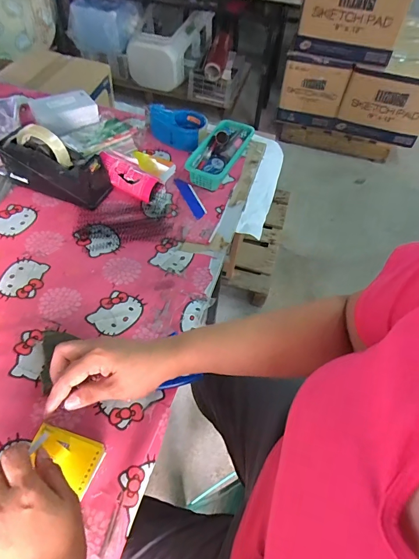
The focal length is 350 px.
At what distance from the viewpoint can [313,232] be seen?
66.27 inches

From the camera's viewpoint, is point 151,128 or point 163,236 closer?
point 163,236

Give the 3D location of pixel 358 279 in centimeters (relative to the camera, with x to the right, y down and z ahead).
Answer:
(66.3, 0.1, 157.0)

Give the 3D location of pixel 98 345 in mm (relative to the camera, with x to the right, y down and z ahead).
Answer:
(-119, 70, 379)

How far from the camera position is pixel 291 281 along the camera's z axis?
1.470 metres

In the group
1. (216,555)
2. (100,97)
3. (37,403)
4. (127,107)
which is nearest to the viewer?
(216,555)

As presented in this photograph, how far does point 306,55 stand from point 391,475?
1917 millimetres

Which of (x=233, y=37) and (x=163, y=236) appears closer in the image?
(x=163, y=236)

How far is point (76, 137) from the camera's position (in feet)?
2.582

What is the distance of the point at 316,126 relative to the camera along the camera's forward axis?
2006 mm

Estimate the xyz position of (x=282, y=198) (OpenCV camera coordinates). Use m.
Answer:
(0.350, -0.386, 1.695)

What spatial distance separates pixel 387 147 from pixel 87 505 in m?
2.215

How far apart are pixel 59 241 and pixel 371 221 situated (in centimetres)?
157.2

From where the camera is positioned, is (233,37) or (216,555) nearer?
(216,555)

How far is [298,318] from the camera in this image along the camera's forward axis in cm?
40.0

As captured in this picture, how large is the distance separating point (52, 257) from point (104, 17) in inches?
72.03

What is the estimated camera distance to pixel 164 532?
441 mm

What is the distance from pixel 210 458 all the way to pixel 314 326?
2.897 feet

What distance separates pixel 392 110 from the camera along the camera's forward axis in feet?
6.089

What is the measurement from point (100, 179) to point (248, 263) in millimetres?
840

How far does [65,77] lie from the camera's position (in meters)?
1.151

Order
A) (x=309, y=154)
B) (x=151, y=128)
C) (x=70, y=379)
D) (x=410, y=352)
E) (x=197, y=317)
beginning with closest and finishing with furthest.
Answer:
(x=410, y=352) < (x=70, y=379) < (x=197, y=317) < (x=151, y=128) < (x=309, y=154)

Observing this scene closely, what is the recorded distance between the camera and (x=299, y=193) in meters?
1.795
